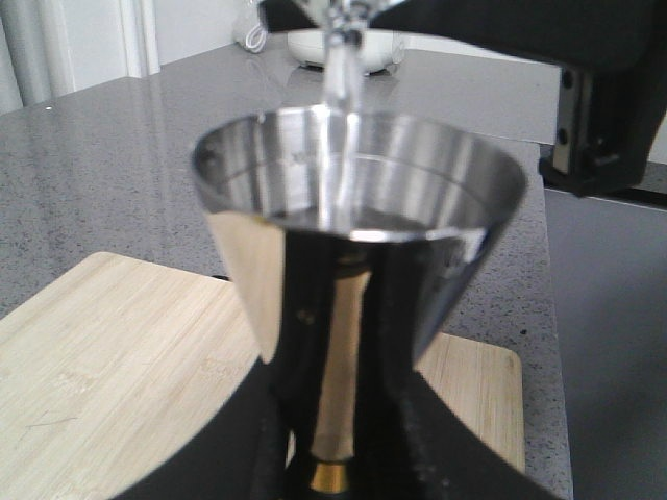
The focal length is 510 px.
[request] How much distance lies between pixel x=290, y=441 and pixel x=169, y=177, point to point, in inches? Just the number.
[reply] 18.2
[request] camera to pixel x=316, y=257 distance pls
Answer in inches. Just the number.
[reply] 2.4
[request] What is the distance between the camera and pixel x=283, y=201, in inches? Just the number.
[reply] 4.4
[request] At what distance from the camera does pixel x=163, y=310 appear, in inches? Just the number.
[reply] 11.8
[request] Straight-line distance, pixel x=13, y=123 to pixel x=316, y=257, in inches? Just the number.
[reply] 26.2
